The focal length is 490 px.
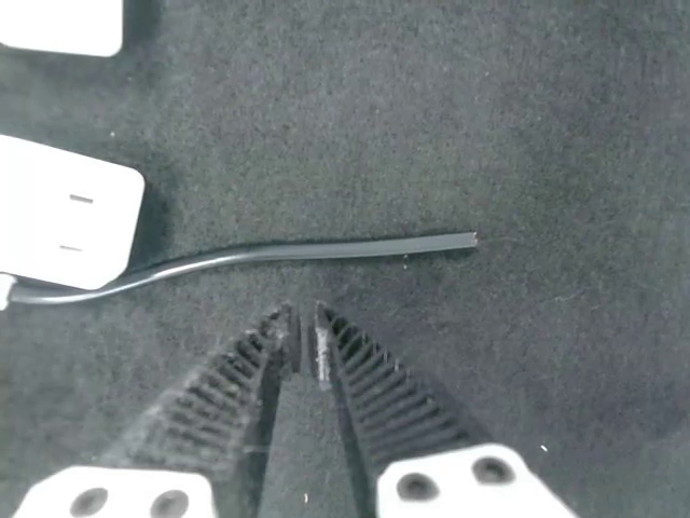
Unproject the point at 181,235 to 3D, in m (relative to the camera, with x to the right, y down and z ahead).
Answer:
(-0.043, -0.004, 0.133)

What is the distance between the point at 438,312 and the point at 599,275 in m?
0.053

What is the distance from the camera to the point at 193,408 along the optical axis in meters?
0.090

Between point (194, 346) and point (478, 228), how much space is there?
3.49 inches

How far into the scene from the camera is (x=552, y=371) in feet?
0.505

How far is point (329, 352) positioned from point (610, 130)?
10.8cm

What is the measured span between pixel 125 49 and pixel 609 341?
16.4cm

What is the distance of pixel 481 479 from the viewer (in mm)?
77

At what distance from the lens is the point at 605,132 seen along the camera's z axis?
0.147m

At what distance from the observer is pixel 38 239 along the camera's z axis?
0.113 meters

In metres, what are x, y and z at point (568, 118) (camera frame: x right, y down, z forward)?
(0.068, -0.039, 0.145)

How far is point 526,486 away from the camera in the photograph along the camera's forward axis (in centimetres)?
7.4

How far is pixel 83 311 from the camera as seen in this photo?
13.3cm

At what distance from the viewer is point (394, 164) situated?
139 millimetres

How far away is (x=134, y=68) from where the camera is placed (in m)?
0.127

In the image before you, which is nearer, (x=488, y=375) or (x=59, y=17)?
(x=59, y=17)

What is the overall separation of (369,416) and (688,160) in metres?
0.133

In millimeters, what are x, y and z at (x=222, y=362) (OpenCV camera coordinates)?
(-24, 23, 102)

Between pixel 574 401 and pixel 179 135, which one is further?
pixel 574 401

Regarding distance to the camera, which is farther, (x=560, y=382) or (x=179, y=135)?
(x=560, y=382)
